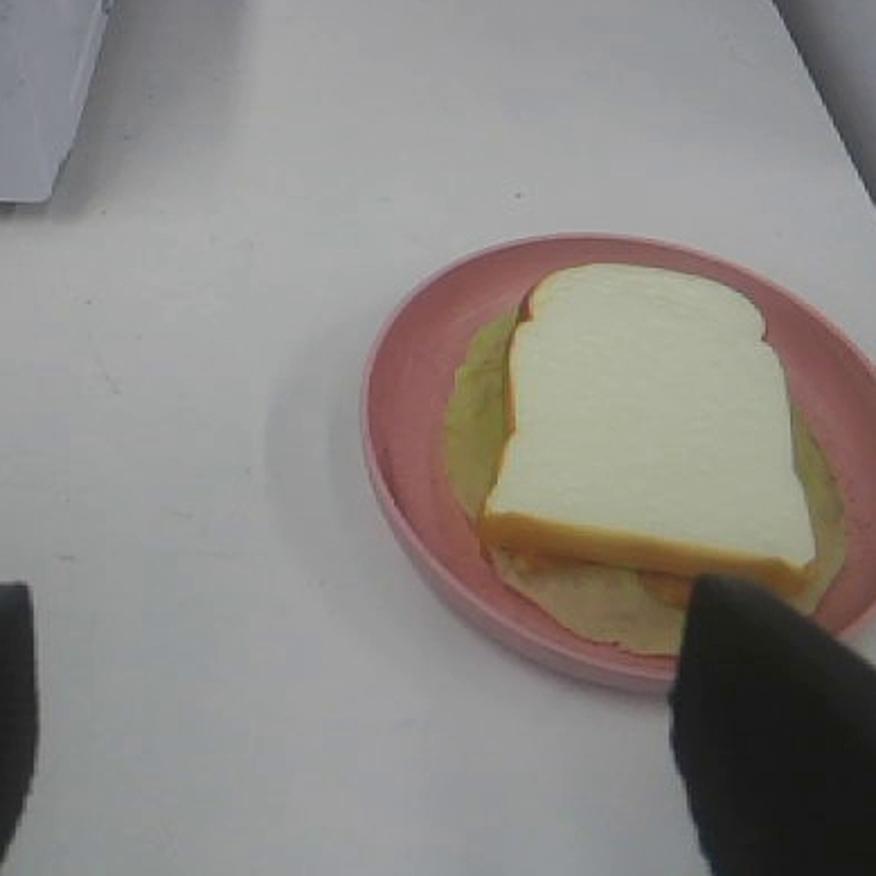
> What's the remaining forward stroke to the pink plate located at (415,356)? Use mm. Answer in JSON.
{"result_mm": 328}
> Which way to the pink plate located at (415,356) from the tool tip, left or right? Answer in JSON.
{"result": "right"}
